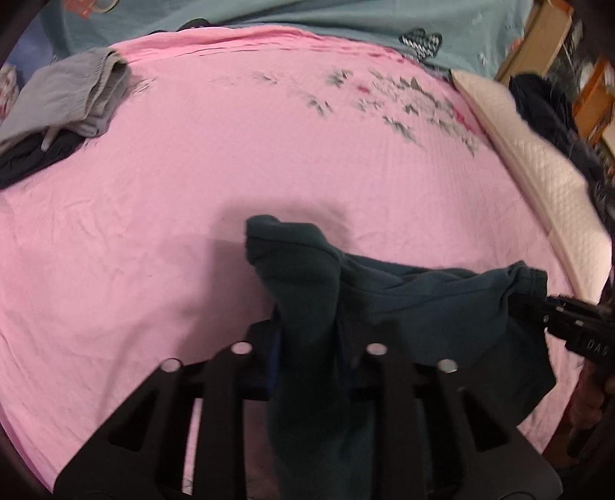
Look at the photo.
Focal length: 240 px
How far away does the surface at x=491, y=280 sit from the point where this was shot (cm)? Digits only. 13.8
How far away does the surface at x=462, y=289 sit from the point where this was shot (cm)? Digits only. 14.0
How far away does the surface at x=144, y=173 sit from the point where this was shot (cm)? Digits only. 15.5
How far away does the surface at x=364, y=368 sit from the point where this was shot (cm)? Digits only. 7.0
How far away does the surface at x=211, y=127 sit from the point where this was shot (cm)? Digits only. 18.8
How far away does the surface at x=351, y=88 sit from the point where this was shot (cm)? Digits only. 27.0
